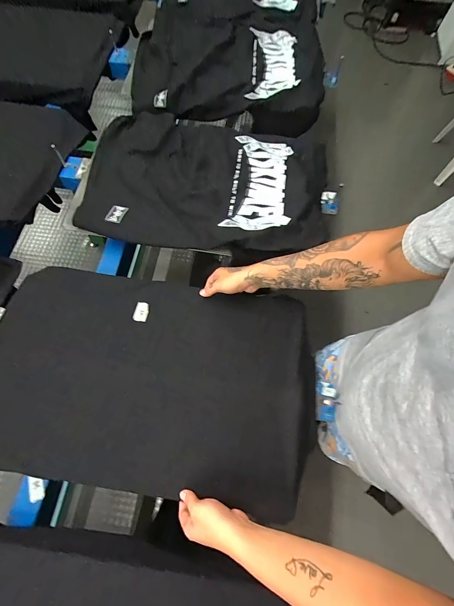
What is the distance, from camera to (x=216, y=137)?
747 mm

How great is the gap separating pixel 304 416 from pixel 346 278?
0.281 m

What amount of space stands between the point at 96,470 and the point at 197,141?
791mm

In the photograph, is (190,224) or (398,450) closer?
(398,450)

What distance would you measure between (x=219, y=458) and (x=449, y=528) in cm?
35.8

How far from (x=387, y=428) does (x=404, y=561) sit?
0.782 meters

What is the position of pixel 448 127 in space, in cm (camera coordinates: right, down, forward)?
(153.2, -121.2, 184.4)

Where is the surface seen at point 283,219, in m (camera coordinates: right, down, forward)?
(0.134, -0.198, 0.634)

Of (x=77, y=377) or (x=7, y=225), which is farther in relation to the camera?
(x=7, y=225)

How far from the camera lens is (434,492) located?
263 millimetres

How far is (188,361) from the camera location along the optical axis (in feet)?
1.876

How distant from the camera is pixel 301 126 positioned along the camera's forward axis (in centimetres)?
88.2

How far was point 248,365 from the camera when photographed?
56.7cm

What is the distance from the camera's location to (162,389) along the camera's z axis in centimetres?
55.8

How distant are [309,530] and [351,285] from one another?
813mm

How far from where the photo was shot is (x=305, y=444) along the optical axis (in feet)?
1.693

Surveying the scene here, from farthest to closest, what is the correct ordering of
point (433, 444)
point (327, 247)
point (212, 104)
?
1. point (212, 104)
2. point (327, 247)
3. point (433, 444)

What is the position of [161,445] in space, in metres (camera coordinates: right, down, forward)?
(-0.127, 0.275, 0.514)

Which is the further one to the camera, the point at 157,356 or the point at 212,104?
the point at 212,104

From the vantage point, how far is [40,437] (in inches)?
18.93

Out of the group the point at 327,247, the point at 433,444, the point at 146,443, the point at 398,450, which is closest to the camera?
the point at 433,444

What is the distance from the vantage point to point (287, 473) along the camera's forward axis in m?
0.495

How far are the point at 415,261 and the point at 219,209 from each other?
44.6cm
